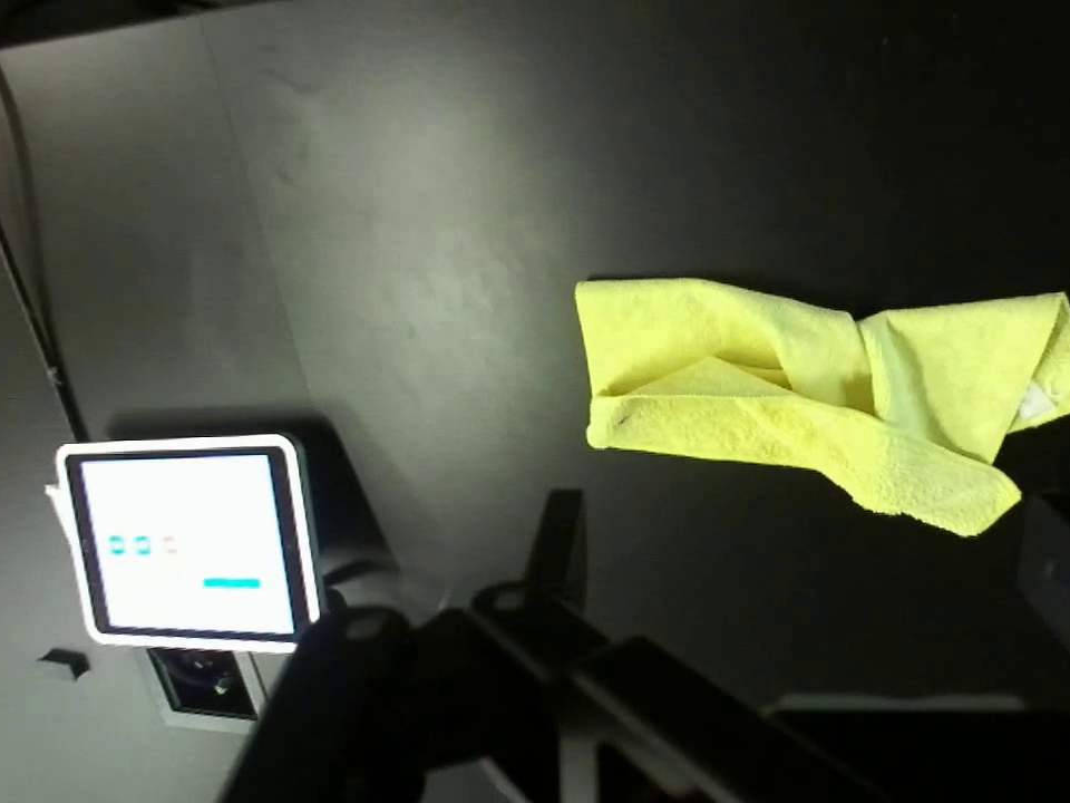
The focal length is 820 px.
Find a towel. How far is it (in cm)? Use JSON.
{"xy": [816, 428], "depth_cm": 55.7}
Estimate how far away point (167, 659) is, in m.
0.933
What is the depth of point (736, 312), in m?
0.561
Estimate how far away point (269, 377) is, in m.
0.718
